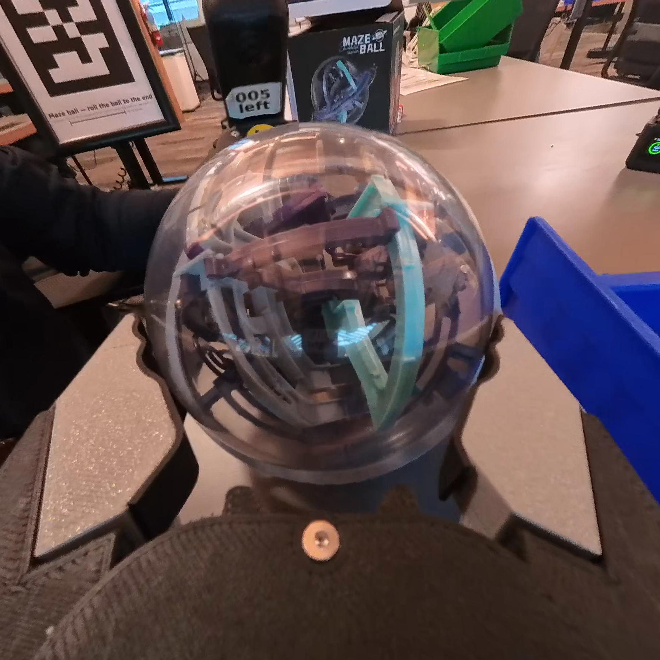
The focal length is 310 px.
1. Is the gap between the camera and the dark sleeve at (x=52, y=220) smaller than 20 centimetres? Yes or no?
no
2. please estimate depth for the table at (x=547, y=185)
It's roughly 39.9 centimetres from the lens.
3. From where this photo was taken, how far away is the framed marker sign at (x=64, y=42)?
Roughly 53.0 centimetres.
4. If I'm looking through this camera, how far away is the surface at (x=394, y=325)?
It's roughly 10.0 centimetres from the lens.
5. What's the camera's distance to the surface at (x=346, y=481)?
Around 11.6 centimetres.
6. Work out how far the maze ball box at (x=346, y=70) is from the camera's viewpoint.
48.6 centimetres or so.
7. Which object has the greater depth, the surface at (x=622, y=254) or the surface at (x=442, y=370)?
My answer is the surface at (x=622, y=254).
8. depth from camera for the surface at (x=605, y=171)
Its depth is about 40.7 centimetres.
